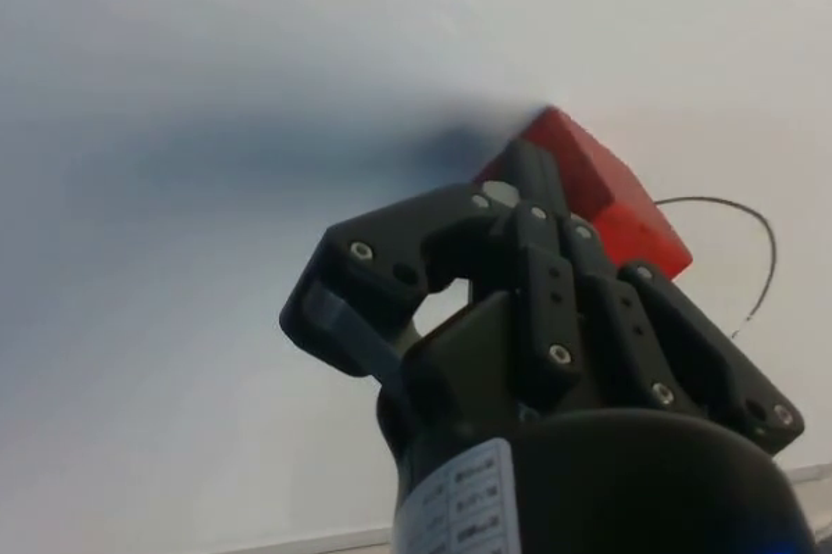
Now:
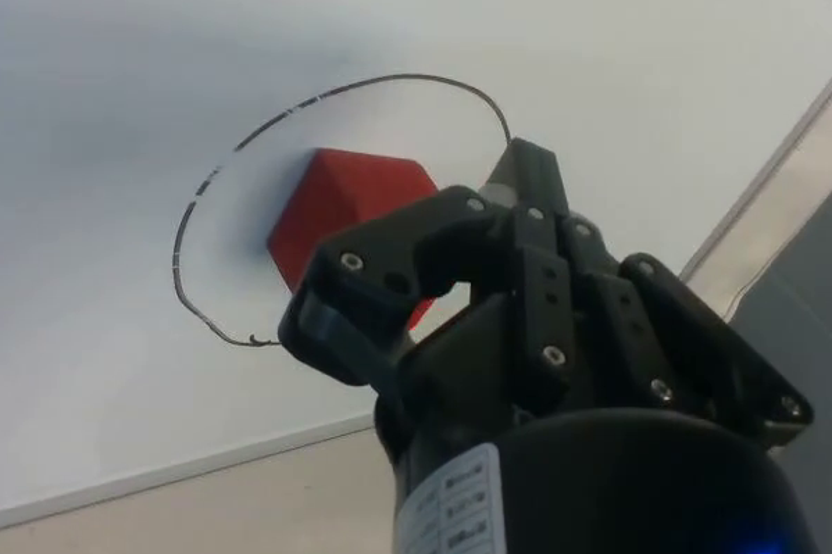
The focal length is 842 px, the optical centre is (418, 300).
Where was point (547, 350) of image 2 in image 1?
moved
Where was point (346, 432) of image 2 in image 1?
hidden
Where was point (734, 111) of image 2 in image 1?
out of view
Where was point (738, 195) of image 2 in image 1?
out of view
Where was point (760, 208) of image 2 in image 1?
out of view
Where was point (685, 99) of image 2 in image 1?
out of view
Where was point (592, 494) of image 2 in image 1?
on the gripper
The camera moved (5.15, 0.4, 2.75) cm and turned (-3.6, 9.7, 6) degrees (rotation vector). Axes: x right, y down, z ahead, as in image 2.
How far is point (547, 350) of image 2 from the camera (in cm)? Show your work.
Match in image 1: it moved, so can't triangulate
Estimated depth ≈ 14.0 cm
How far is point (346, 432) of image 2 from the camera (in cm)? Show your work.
Match in image 1: hidden, so can't triangulate
Estimated depth ≈ 51.0 cm
